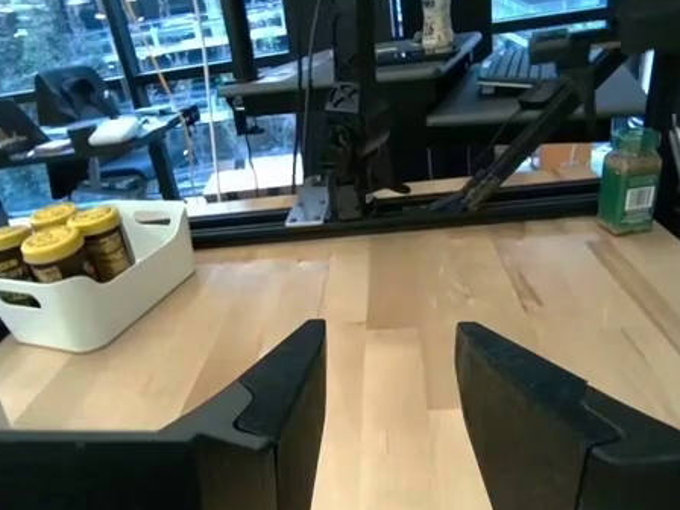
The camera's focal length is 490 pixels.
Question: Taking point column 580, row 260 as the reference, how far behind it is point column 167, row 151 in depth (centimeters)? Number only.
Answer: 172.2

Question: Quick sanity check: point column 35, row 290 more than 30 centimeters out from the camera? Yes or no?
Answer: yes

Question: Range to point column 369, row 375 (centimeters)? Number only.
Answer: 38.5

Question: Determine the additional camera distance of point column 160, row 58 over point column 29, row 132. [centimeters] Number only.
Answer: 126.1

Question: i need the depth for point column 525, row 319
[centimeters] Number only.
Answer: 42.3

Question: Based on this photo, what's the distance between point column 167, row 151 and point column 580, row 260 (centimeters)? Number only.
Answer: 205.9

